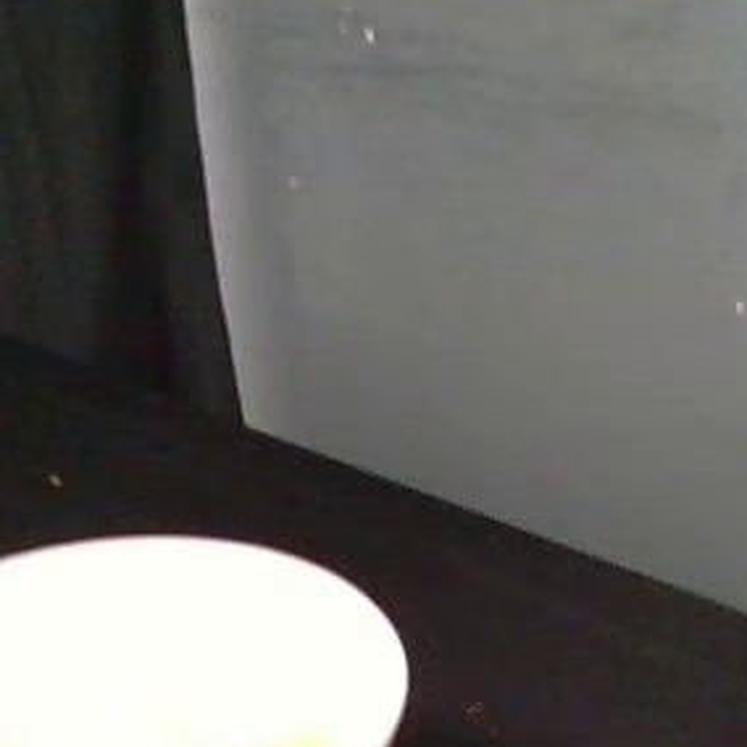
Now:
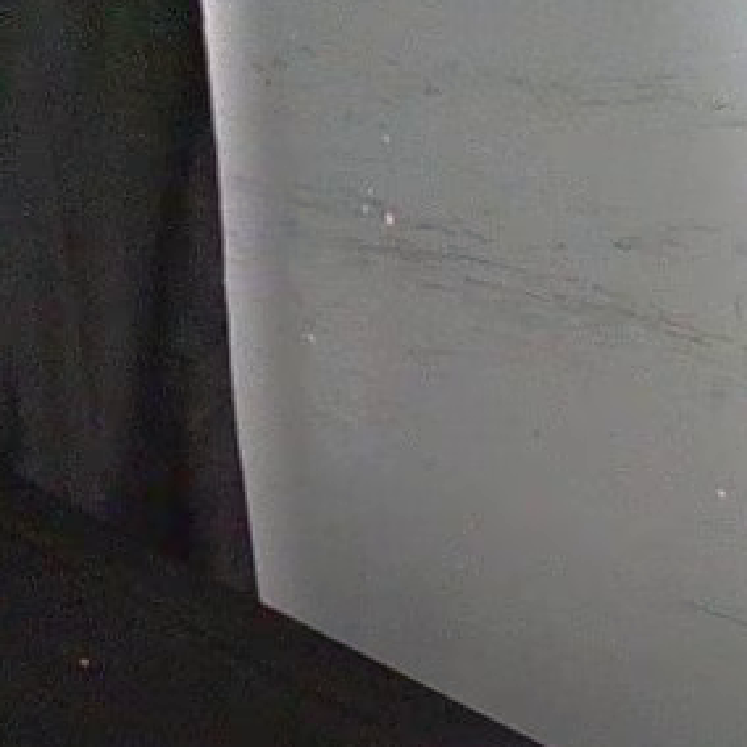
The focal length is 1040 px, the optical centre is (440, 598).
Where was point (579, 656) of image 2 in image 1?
[590, 501]
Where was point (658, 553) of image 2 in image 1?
[671, 379]
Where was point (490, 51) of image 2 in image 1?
out of view
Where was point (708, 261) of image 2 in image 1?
[718, 39]
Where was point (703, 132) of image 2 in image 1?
out of view
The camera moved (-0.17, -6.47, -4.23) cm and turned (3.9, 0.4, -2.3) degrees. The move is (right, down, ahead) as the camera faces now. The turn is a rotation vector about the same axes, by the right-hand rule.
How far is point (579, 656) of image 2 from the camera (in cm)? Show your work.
In image 1: (590, 501)
Lens distortion: small
Corrected for the turn = (590, 501) rotated by (-3.9, -0.4, 2.3) degrees = (584, 578)
Shift in y = 578 - 656 = -78 px
Pixels from centre = 578 - 598 = -20 px
Depth = (focal length × move down - pixels from centre × move ahead) / shift = (1040 × (-6.47) - (-20) × (-4.23)) / (-78) = (-6728.8 - 84.6) / (-78) = -6813.4 / (-78) = 87.4 cm
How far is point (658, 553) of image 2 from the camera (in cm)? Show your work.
In image 1: (671, 379)
Lens distortion: small
Corrected for the turn = (671, 379) rotated by (-3.9, -0.4, 2.3) degrees = (668, 461)
Shift in y = 461 - 553 = -92 px
Pixels from centre = 461 - 598 = -137 px
Depth = (focal length × move down - pixels from centre × move ahead) / shift = (1040 × (-6.47) - (-137) × (-4.23)) / (-92) = (-6728.8 - 579.51) / (-92) = -7308.31 / (-92) = 79.4 cm
